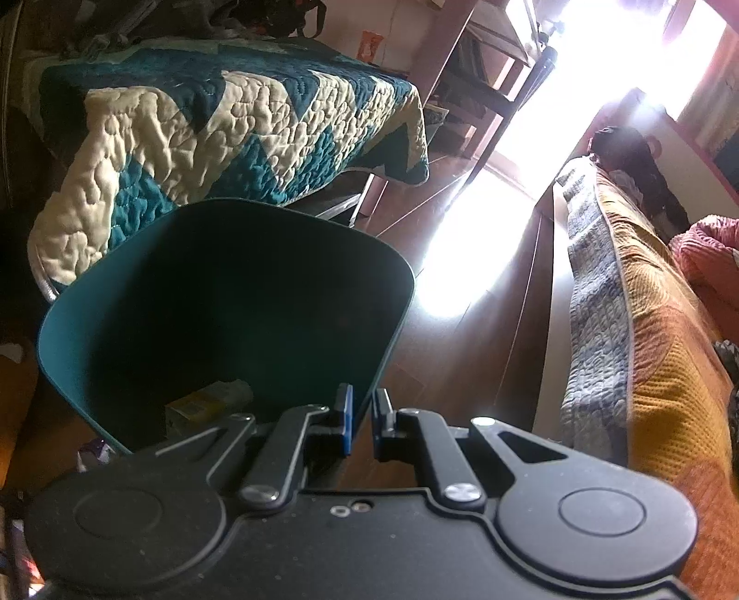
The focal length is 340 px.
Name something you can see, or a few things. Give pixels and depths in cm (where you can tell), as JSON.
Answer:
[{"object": "sofa", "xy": [646, 323], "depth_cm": 27.4}, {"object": "teal trash bin", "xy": [221, 296]}, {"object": "yellowish crumpled wrapper", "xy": [207, 404]}, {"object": "quilted bed", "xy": [221, 120], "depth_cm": 24.8}]

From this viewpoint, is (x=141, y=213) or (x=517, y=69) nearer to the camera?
(x=141, y=213)

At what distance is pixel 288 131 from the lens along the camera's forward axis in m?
0.337

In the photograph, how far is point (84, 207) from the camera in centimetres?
16.7

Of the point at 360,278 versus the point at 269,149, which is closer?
the point at 360,278

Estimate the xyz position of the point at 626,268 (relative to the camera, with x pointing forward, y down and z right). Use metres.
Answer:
(0.375, -0.066, 0.368)

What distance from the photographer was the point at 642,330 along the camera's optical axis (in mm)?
275

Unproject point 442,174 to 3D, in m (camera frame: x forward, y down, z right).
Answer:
(1.294, -0.573, 0.321)

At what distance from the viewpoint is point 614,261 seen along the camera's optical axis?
41.8cm

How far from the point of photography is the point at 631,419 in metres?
0.210

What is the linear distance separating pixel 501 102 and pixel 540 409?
1.252 m

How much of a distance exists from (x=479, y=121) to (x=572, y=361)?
151.5cm

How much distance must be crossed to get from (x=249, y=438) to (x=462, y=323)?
0.689m

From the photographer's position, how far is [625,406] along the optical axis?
230mm

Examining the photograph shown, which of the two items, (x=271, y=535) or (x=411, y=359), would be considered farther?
(x=411, y=359)

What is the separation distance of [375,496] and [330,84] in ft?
1.412

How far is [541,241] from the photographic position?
1213 millimetres

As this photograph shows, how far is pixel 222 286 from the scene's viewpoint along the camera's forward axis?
30.0 cm
